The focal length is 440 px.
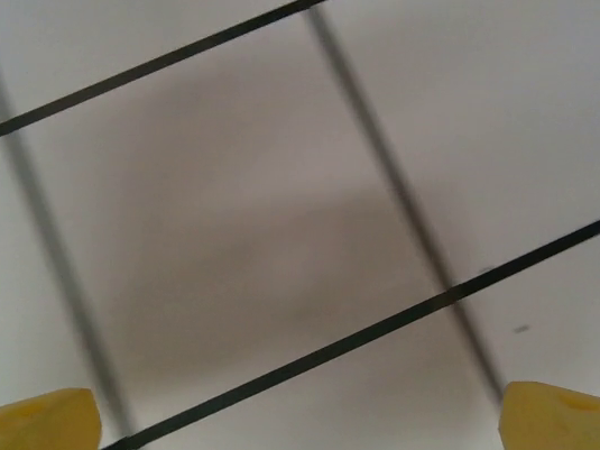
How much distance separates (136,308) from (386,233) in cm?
7.6

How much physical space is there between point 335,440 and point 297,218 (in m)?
0.064

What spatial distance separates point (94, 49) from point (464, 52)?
0.377ft

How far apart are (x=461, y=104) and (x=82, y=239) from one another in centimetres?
12.1

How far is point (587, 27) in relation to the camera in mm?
143

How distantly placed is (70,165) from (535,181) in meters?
0.140

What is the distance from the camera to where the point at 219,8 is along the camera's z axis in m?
0.141

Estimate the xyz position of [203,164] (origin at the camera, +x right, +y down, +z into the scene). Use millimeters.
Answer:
(-29, -18, 132)

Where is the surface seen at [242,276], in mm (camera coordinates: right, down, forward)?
(-17, 15, 128)

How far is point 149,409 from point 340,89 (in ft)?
0.358

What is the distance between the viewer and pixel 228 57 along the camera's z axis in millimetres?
138

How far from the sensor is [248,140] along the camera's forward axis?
134 mm

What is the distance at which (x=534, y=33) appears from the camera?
143 mm

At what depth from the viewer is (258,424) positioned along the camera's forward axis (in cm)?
12.1

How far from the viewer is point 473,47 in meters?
0.141

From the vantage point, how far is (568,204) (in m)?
0.134

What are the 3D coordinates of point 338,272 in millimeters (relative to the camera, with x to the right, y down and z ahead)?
(11, 14, 129)

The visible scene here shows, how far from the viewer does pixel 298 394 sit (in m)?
0.123
